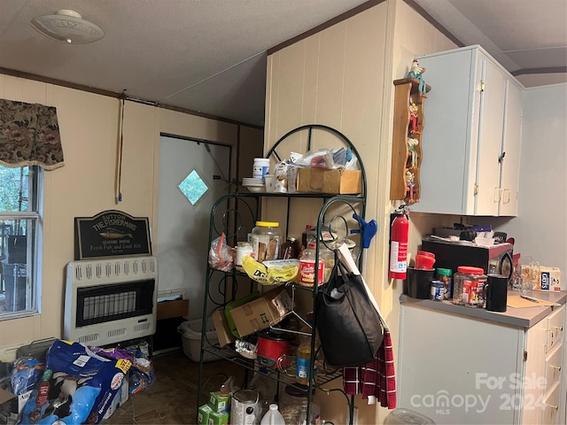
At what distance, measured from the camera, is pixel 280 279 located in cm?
181

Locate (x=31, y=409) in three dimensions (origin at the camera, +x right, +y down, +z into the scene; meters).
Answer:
(-1.34, 1.05, 2.27)

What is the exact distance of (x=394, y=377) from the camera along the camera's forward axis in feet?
5.86

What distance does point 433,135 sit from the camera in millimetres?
2008

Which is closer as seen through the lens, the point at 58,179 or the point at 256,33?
the point at 256,33

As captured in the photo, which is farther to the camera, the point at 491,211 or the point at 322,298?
the point at 491,211

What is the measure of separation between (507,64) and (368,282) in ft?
6.05

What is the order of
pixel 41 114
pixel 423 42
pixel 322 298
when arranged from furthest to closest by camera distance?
pixel 41 114 → pixel 423 42 → pixel 322 298

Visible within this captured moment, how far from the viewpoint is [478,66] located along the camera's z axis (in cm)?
190

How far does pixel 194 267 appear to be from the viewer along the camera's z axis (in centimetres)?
370

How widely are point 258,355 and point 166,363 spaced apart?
1.54 m

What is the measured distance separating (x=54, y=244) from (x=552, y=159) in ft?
10.3

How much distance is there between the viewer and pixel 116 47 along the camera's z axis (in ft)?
7.70

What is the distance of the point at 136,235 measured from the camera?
320 centimetres

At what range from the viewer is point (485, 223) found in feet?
9.01

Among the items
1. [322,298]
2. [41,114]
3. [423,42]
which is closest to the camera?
[322,298]

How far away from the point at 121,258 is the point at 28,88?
48.9 inches

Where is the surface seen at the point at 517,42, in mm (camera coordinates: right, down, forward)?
(1345, -974, 2451)

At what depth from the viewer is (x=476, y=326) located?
1854 mm

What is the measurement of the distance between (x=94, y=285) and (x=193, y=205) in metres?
1.10

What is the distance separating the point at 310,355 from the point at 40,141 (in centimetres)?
213

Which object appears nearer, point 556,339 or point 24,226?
point 556,339

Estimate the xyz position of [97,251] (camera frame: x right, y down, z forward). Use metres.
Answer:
(-1.30, 0.27, 2.97)
